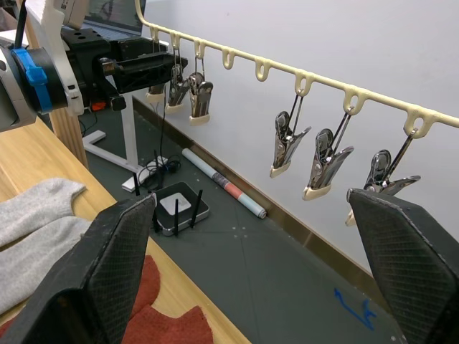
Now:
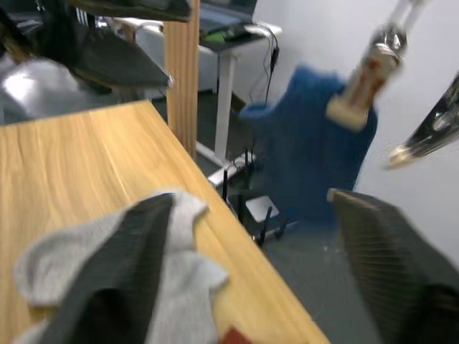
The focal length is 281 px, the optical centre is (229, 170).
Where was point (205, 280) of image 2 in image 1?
[79, 231]
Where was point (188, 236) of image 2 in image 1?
[67, 206]
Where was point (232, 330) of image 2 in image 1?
hidden
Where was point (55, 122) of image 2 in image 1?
out of view
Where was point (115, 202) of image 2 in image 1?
[6, 195]
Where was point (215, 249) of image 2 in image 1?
[89, 213]
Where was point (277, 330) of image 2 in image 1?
hidden
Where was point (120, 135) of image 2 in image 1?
[8, 145]
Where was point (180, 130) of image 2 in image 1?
[66, 136]
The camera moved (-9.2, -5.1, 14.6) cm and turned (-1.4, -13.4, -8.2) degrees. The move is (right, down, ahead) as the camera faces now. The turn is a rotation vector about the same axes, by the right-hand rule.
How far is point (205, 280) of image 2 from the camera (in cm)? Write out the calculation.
Match in image 1: (79, 231)
Lens distortion: small
Without the rotation = (79, 231) rotated by (1.4, 13.4, 8.2) degrees = (150, 203)
Disparity in y = 203 − 280 = -77 px
Pixels from centre = 203 − 170 = 33 px
Depth = (focal length × move down − pixels from centre × move ahead) / disparity = (281 × (-5.1) − 33 × 14.6) / (-77) = (-1433.1 − 481.8) / (-77) = -1914.9 / (-77) = 24.9 cm
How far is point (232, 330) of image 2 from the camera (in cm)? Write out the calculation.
Match in image 1: hidden, so can't triangulate
Depth ≈ 22.5 cm
